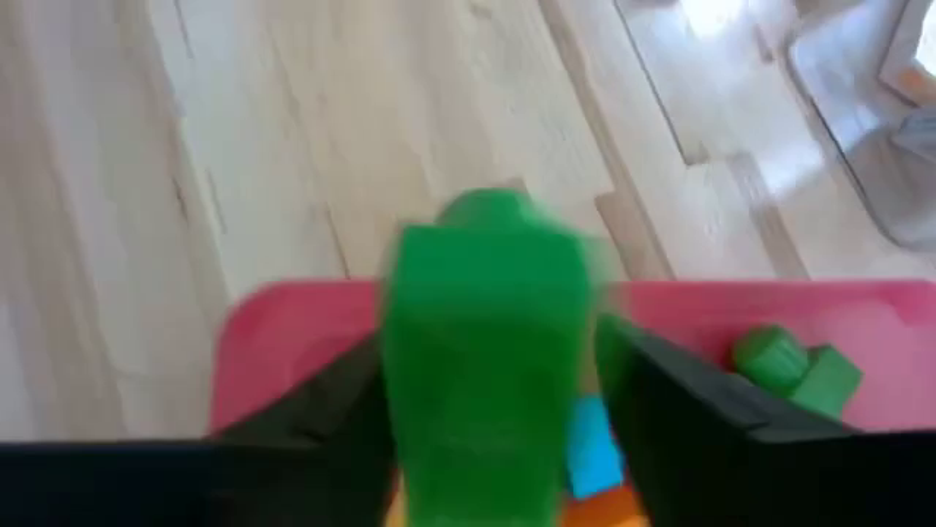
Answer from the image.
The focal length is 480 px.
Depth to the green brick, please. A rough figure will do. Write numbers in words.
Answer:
eight centimetres
